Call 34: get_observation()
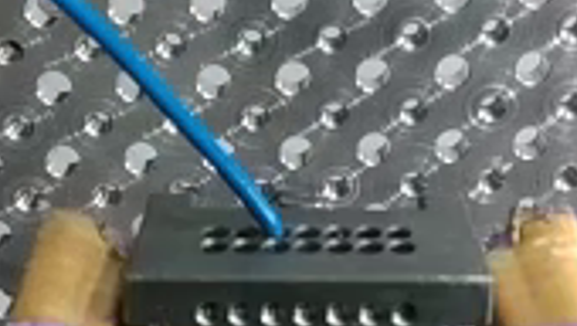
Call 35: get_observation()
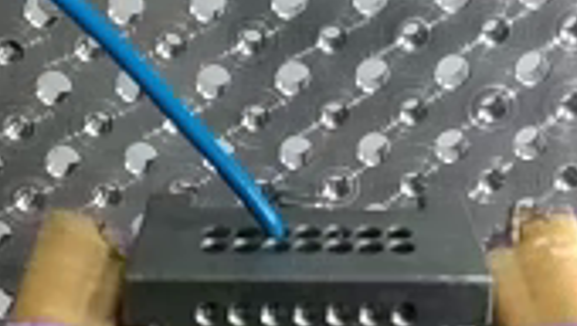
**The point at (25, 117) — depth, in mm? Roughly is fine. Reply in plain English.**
Relative to the camera, the point at (25, 117) sits at a depth of 259 millimeters.

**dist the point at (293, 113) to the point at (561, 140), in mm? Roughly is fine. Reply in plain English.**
The point at (293, 113) and the point at (561, 140) are 71 millimeters apart.

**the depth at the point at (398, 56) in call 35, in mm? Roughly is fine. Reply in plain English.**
The distance between the lens and the point at (398, 56) in call 35 is 256 millimeters.

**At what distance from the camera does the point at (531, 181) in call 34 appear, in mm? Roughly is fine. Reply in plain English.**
The point at (531, 181) in call 34 sits 270 millimeters from the camera.

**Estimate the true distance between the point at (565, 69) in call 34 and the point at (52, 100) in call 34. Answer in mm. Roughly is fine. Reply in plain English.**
As the crow flies, the point at (565, 69) in call 34 to the point at (52, 100) in call 34 is 131 millimeters.

